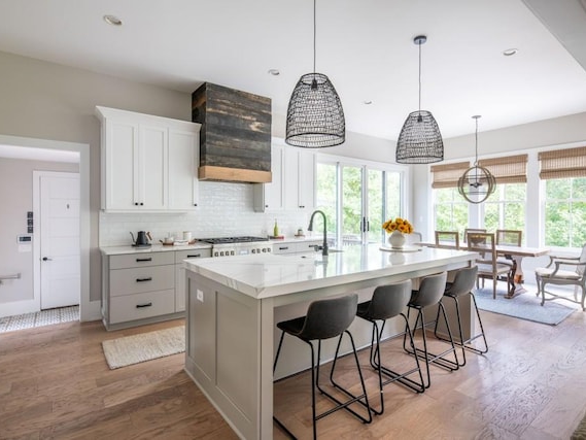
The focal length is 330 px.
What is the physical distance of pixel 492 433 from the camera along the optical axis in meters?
1.97

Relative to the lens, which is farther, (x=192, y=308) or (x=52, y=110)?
(x=52, y=110)

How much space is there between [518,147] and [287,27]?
5359mm

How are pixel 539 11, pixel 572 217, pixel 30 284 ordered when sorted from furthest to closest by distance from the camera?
pixel 572 217 → pixel 30 284 → pixel 539 11

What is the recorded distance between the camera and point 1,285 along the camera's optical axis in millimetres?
4471

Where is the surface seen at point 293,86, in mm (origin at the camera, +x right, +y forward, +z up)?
(5, 4467, 1808)

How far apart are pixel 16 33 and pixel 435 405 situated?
483cm

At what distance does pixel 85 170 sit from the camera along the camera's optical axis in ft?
13.3

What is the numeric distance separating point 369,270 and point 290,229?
3538 millimetres

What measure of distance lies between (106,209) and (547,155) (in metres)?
7.02

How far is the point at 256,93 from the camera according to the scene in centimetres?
473

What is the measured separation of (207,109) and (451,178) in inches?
215

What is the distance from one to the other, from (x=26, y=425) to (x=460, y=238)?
730cm

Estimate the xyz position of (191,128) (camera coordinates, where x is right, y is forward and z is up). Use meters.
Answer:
(-1.34, 4.39, 1.20)

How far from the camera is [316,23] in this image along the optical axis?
296 centimetres

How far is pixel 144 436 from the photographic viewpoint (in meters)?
2.00

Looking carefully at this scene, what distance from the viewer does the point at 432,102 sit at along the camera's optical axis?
4984 millimetres

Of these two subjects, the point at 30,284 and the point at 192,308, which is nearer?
the point at 192,308

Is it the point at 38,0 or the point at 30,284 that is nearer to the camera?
the point at 38,0

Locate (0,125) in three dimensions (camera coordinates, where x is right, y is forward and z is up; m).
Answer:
(-3.10, 3.61, 1.01)

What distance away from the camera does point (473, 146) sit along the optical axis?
270 inches

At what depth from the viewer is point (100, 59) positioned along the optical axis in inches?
146

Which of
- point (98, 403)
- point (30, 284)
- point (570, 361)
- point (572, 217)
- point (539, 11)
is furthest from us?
point (572, 217)
